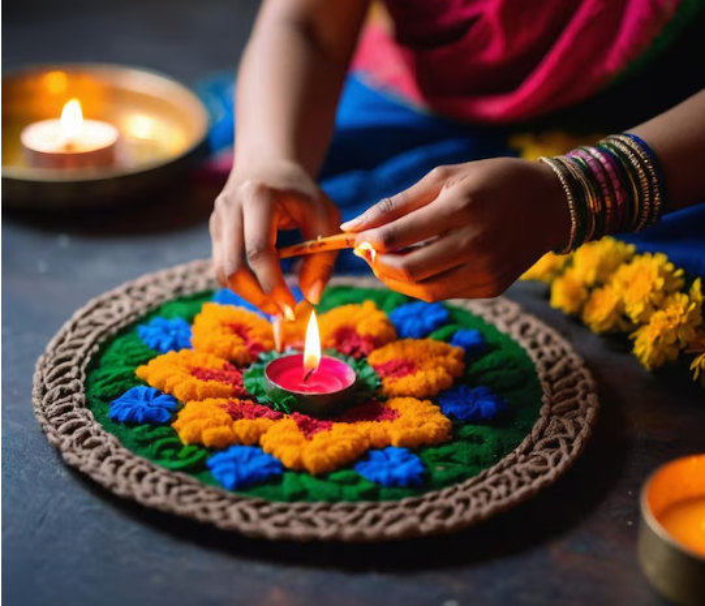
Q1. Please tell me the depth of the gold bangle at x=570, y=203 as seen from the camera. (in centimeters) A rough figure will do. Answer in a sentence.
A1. In camera coordinates, the gold bangle at x=570, y=203 has a depth of 93 centimetres.

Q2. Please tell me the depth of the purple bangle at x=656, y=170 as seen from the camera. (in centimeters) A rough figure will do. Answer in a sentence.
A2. In camera coordinates, the purple bangle at x=656, y=170 has a depth of 96 centimetres.

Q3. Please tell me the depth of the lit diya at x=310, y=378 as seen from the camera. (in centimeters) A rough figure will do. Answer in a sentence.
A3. In camera coordinates, the lit diya at x=310, y=378 has a depth of 95 centimetres.

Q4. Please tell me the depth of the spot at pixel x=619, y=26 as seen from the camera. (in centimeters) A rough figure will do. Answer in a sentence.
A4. In camera coordinates, the spot at pixel x=619, y=26 has a depth of 112 centimetres.

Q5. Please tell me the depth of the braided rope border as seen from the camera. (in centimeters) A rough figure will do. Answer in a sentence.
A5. In camera coordinates, the braided rope border has a depth of 83 centimetres.

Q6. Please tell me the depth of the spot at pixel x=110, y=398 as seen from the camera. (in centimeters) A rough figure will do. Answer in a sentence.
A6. In camera coordinates, the spot at pixel x=110, y=398 has a depth of 93 centimetres.

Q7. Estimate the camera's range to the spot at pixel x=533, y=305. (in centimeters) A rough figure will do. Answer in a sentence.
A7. The estimated depth of the spot at pixel x=533, y=305 from the camera is 110 centimetres.

